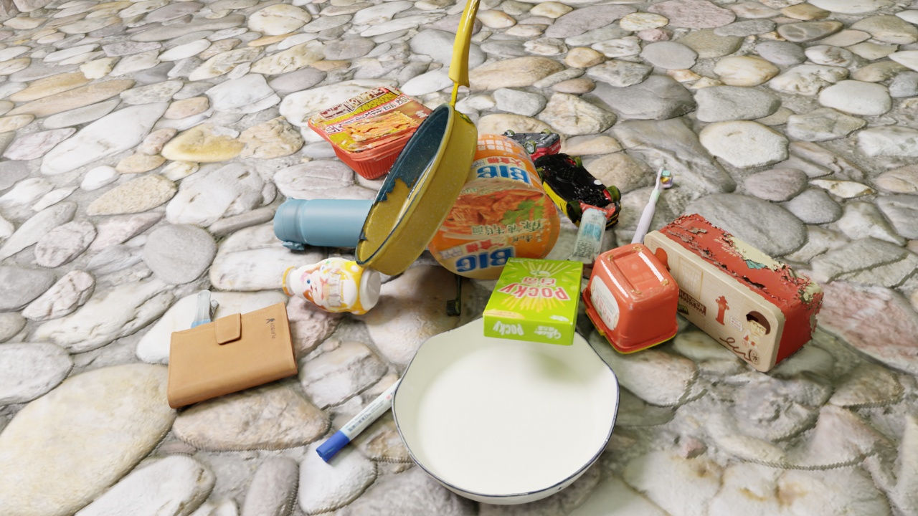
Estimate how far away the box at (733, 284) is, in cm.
66.7
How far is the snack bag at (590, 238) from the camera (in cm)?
78.3
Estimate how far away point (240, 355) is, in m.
0.699
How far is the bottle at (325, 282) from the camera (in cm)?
75.8
